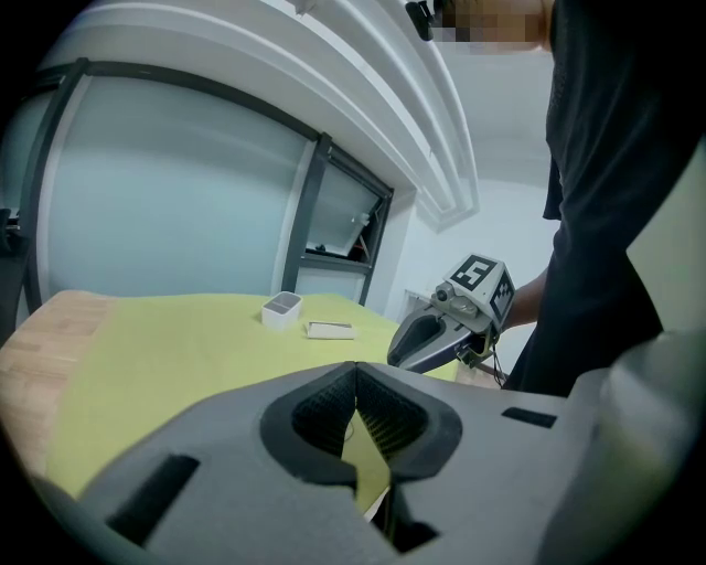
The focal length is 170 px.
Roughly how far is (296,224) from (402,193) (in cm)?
111.7

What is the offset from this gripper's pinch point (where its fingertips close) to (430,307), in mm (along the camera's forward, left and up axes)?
(133, -115, 13)

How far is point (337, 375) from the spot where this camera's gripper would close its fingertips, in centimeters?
2.7

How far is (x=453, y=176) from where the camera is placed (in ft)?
4.182

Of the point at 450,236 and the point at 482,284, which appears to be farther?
the point at 450,236

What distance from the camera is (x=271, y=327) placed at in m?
0.486

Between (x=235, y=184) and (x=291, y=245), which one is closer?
(x=235, y=184)

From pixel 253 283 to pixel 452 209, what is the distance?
256.0 cm

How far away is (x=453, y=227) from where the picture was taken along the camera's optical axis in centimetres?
206.1

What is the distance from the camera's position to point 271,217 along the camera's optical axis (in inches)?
37.49

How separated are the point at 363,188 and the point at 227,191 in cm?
114.9

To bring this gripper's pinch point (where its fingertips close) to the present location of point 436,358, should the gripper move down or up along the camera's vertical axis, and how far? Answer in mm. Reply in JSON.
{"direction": "down", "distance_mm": 37}

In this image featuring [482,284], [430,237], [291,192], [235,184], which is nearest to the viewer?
[482,284]

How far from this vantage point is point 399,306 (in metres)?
1.899

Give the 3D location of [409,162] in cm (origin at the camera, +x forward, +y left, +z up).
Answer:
(125.1, -51.5, 105.7)

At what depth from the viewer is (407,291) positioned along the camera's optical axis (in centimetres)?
193.4

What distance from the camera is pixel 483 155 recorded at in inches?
66.80

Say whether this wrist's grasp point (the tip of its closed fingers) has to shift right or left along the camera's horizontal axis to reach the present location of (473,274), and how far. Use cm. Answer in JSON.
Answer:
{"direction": "right", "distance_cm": 15.2}

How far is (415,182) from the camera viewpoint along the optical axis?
4.399 ft

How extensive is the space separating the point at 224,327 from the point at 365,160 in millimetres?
1407

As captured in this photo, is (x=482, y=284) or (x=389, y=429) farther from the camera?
(x=482, y=284)

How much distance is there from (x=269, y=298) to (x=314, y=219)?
2.825 ft

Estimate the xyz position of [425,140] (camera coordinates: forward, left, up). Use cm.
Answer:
(102.6, -58.4, 112.4)

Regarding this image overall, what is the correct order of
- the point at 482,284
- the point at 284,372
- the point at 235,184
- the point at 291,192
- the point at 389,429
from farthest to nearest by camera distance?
the point at 291,192 > the point at 235,184 > the point at 284,372 > the point at 482,284 > the point at 389,429

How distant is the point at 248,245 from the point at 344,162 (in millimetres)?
904

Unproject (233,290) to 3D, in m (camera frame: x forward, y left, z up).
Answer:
(0.915, 0.742, -0.058)

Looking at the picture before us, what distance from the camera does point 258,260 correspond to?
3.221 ft
